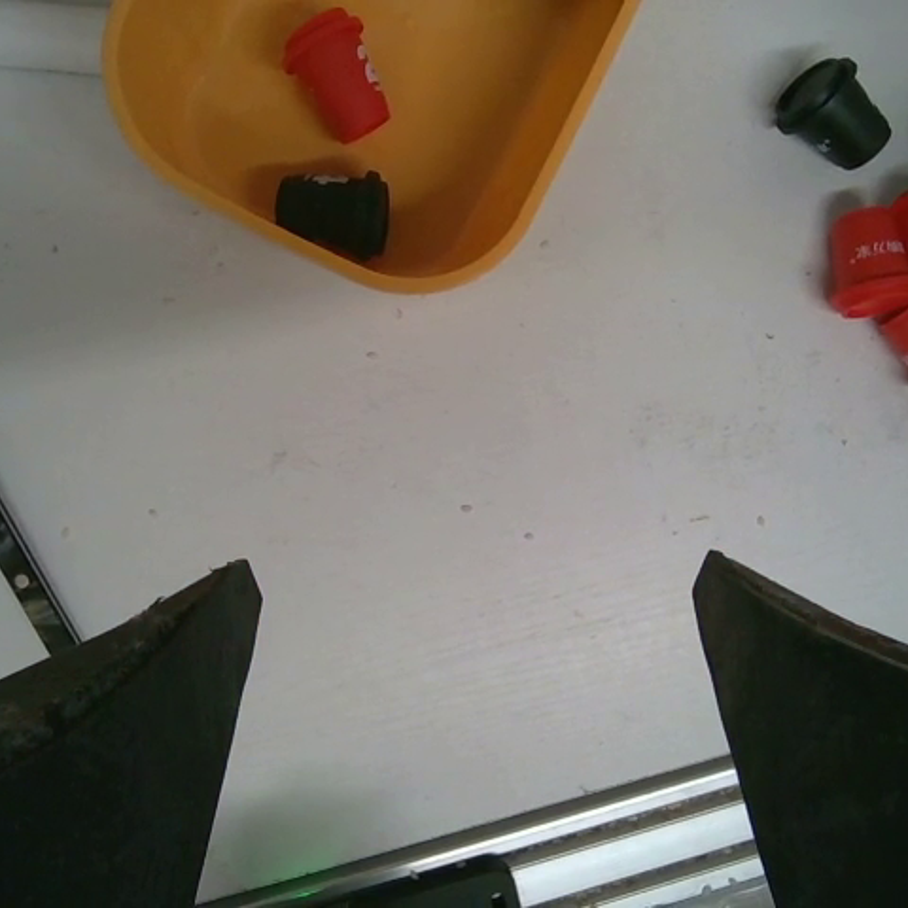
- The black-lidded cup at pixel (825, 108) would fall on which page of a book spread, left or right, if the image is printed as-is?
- right
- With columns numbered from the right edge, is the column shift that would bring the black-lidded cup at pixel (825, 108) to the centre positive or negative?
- positive
